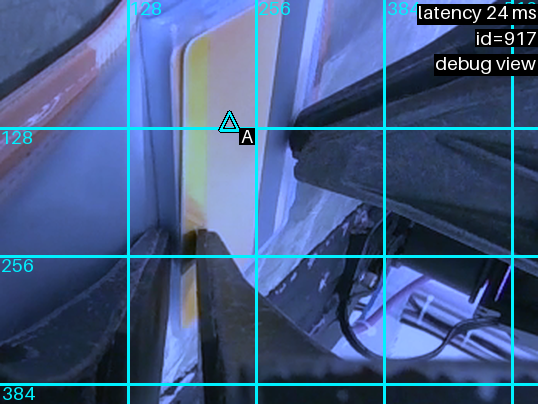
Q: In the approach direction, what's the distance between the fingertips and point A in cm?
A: Approx. 2.0 centimeters
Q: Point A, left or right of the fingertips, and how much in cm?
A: Right: 0.4 centimeters
